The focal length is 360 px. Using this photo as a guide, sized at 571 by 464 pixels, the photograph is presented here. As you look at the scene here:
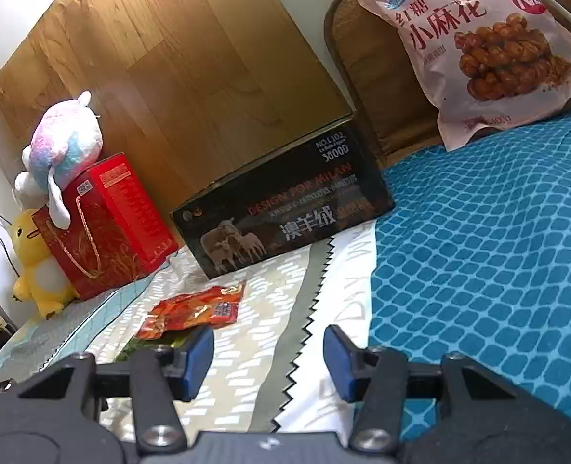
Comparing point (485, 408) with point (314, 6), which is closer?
point (485, 408)

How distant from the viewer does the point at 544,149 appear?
20.9 cm

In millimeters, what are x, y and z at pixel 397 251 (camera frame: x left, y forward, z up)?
(-67, 206, -11)

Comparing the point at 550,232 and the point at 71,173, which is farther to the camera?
the point at 71,173

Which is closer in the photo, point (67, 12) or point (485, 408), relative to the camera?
point (485, 408)

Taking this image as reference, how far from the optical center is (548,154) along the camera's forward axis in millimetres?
200

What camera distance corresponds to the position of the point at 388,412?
63 millimetres

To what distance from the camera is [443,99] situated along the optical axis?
0.313 m

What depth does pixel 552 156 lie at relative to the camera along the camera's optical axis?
0.633 ft

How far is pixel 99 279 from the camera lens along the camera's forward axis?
20.74 inches

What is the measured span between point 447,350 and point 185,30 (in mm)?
476

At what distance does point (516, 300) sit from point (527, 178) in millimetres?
109

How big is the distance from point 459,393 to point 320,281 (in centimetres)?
15.9

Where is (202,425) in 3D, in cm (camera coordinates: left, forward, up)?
(4.0, 15.4, -9.5)

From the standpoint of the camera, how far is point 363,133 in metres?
0.240

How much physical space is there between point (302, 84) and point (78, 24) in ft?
1.287

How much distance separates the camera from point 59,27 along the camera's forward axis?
44.8 cm

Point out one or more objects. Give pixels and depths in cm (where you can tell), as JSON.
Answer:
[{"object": "green packet", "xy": [136, 344]}, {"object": "orange-red packet", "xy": [194, 310], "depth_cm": 27.2}]
